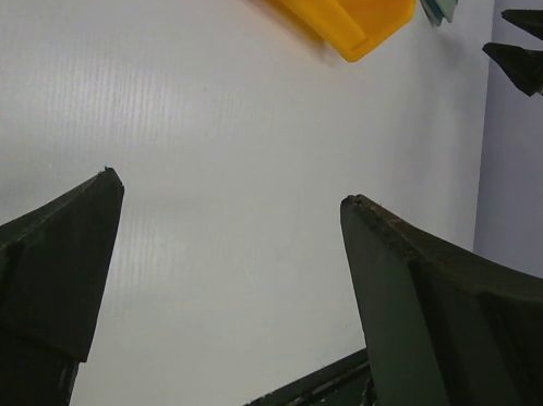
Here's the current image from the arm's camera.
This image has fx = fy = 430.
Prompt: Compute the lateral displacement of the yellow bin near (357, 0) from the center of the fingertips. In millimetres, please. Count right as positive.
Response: +113

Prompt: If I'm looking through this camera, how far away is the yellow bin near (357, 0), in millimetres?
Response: 412

